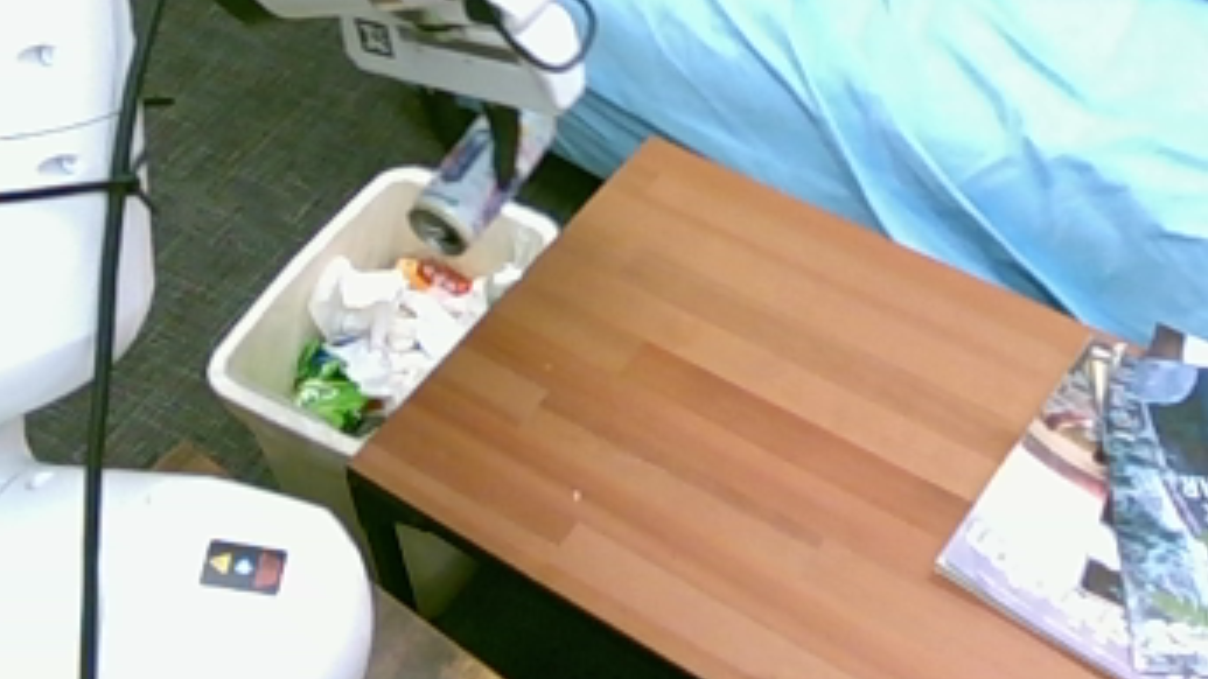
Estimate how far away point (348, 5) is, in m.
0.882
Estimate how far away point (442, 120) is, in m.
1.104
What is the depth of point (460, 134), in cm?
112.1
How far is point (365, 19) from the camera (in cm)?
106.7
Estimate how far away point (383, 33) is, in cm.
106.3
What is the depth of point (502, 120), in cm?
107.4
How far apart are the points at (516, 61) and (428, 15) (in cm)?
7.0
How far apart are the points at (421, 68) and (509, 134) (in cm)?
8.6
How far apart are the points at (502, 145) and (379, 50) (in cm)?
11.8
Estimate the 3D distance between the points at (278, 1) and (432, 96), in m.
0.233
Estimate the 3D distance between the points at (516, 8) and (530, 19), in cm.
2.6
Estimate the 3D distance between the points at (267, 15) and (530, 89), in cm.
21.0
